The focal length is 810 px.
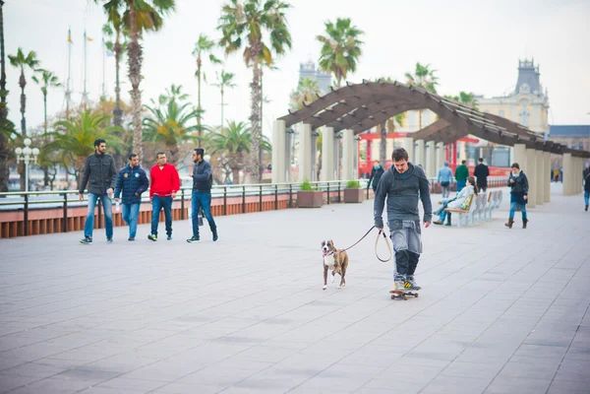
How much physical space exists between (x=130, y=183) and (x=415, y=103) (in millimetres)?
20136

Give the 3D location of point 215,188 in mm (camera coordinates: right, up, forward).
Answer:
(-2435, 257, 24875)

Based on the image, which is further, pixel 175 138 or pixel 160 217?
pixel 175 138

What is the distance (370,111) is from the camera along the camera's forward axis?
35.8m

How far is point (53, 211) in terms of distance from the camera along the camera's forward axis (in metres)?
18.0

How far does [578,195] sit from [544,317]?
3793cm

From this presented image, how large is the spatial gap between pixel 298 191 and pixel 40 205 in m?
13.5

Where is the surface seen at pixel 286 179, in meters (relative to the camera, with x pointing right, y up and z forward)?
(-0.35, 0.72, 33.97)

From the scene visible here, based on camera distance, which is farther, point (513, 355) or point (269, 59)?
point (269, 59)

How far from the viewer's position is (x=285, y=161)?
33.9 m

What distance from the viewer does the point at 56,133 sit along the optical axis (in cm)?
4591

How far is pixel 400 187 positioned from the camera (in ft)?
29.5

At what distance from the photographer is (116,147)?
174 ft

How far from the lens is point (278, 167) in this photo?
33.5 meters

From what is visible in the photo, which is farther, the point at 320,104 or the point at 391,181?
the point at 320,104

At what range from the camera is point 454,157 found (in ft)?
246

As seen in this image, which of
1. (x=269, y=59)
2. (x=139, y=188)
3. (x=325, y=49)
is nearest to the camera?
(x=139, y=188)

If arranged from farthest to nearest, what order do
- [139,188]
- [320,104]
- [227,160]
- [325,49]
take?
[227,160], [325,49], [320,104], [139,188]

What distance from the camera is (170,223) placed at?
16219 millimetres

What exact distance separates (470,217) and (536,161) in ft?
38.2

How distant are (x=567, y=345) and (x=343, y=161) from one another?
3192 cm

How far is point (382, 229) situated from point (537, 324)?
86.7 inches

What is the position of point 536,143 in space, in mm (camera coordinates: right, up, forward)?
(9189, 2040, 30781)
